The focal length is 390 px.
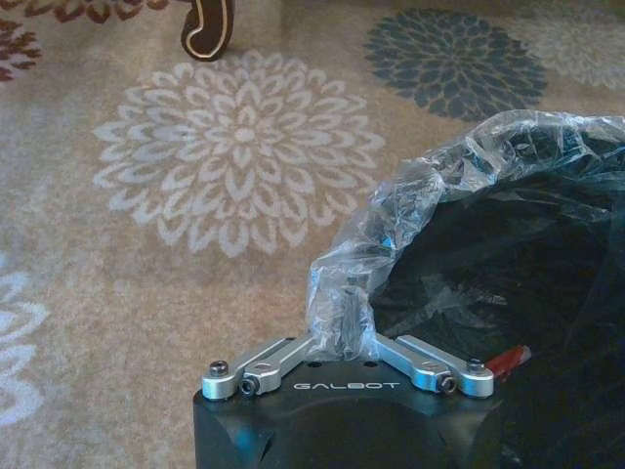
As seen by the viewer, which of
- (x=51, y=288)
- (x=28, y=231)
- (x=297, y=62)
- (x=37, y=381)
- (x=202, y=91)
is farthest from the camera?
(x=297, y=62)

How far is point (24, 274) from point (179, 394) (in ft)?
0.827

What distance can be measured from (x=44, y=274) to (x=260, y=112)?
401mm

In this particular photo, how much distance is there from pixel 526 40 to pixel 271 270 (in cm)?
79.8

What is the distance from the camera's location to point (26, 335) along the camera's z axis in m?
0.437

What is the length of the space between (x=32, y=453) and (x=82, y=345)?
4.30 inches

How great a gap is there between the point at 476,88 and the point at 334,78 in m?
0.279

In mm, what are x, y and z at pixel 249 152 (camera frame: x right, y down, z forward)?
(-103, -138, 609)

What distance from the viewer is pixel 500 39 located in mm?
846

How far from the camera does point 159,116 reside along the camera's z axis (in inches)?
24.91

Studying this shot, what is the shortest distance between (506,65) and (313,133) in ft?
1.534

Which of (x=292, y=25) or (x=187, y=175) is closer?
(x=187, y=175)

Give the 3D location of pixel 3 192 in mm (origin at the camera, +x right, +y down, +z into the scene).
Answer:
(-433, -66, 531)

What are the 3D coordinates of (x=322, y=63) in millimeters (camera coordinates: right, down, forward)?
(16, -344, 746)

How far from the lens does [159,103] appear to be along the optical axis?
0.649m

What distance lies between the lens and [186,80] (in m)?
0.683

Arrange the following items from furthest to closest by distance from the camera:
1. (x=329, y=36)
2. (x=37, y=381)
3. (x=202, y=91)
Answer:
(x=329, y=36) > (x=202, y=91) > (x=37, y=381)

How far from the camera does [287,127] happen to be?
64.7cm

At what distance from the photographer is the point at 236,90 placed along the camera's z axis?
2.239 feet

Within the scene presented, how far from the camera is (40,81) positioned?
64.9 centimetres

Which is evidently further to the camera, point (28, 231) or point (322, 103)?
point (322, 103)

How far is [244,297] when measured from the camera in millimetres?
486

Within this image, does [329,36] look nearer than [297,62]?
No
